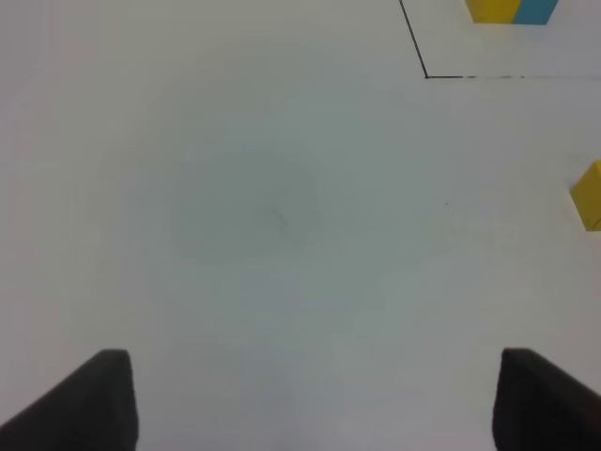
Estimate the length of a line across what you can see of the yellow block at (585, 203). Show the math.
Actual size ≈ 4.4 cm
Opposite edges: (585, 172), (585, 229)
Size in the image = 229 - 172 = 57 px
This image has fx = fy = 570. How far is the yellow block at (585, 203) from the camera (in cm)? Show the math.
Depth = focal length × actual size / size in the image = 570 × 4.4 / 57 = 44.0 cm
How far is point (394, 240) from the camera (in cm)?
41.9
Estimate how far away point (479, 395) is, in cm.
35.8
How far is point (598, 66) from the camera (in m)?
0.544
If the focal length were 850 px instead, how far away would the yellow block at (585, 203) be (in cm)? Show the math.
Depth = focal length × actual size / size in the image = 850 × 4.4 / 57 = 65.6 cm
